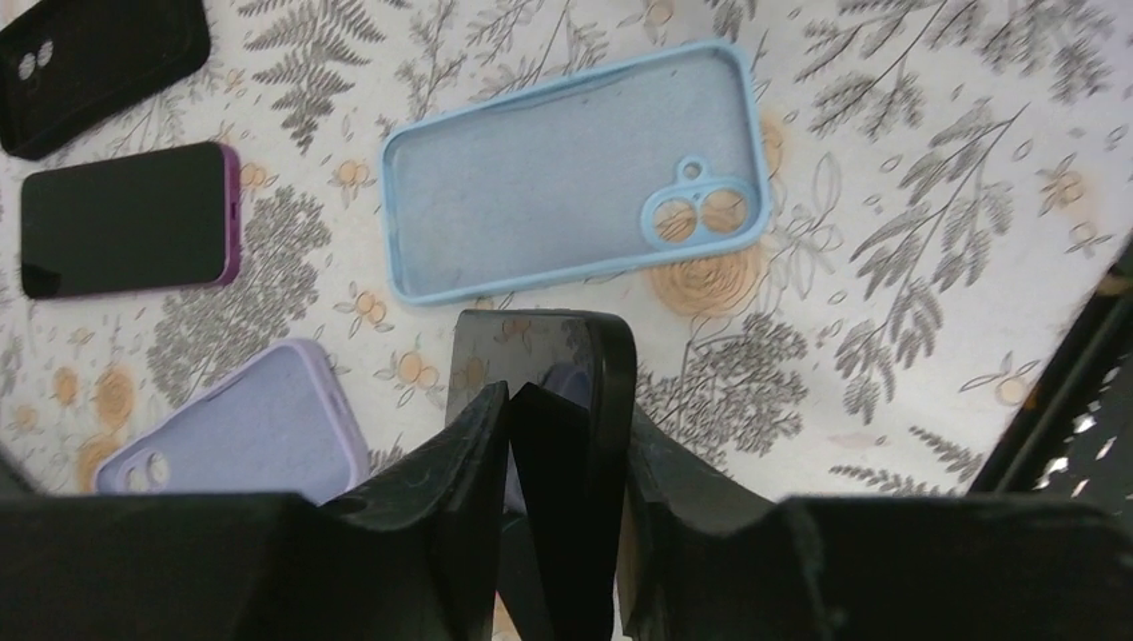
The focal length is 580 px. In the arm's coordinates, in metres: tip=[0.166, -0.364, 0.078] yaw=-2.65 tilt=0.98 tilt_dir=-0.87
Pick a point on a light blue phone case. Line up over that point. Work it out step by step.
Light blue phone case: pixel (592, 176)
Spot straight below the gripper: (617, 389)
Error right in the picture ≈ -0.009 m
Error up in the picture ≈ 0.082 m
Picture right, in the arm's axes = (cos(yaw), sin(yaw)) = (cos(-2.65), sin(-2.65)) = (-0.882, -0.472)
Picture up, in the arm's axes = (-sin(yaw), cos(yaw)) = (0.472, -0.882)
Move = error right × picture right + error up × picture up = -0.009 × (-0.882, -0.472) + 0.082 × (0.472, -0.882) = (0.047, -0.068) m
Goal = tip + move = (0.166, -0.364) + (0.047, -0.068) = (0.213, -0.432) m
Length of the move = √(0.047² + (-0.068)²) = 0.083 m
Lined up already (within 0.02 m)? 0.083 ≥ 0.02, so no
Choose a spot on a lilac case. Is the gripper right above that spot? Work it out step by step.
Lilac case: pixel (265, 437)
Spot straight below the gripper: (617, 389)
Error right in the picture ≈ -0.165 m
Error up in the picture ≈ -0.024 m
Picture right, in the arm's axes = (cos(yaw), sin(yaw)) = (cos(-2.65), sin(-2.65)) = (-0.882, -0.472)
Picture up, in the arm's axes = (-sin(yaw), cos(yaw)) = (0.472, -0.882)
Move = error right × picture right + error up × picture up = -0.165 × (-0.882, -0.472) + (-0.024) × (0.472, -0.882) = (0.134, 0.099) m
Goal = tip + move = (0.166, -0.364) + (0.134, 0.099) = (0.300, -0.265) m
Length of the move = √(0.134² + 0.099²) = 0.167 m
Lined up (within 0.02 m)? 0.167 ≥ 0.02, so no
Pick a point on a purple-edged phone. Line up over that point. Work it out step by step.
Purple-edged phone: pixel (127, 219)
Spot straight below the gripper: (617, 389)
Error right in the picture ≈ -0.255 m
Error up in the picture ≈ 0.083 m
Picture right, in the arm's axes = (cos(yaw), sin(yaw)) = (cos(-2.65), sin(-2.65)) = (-0.882, -0.472)
Picture up, in the arm's axes = (-sin(yaw), cos(yaw)) = (0.472, -0.882)
Move = error right × picture right + error up × picture up = -0.255 × (-0.882, -0.472) + 0.083 × (0.472, -0.882) = (0.264, 0.047) m
Goal = tip + move = (0.166, -0.364) + (0.264, 0.047) = (0.430, -0.317) m
Length of the move = √(0.264² + 0.047²) = 0.268 m
Lined up already (within 0.02 m)? 0.268 ≥ 0.02, so no
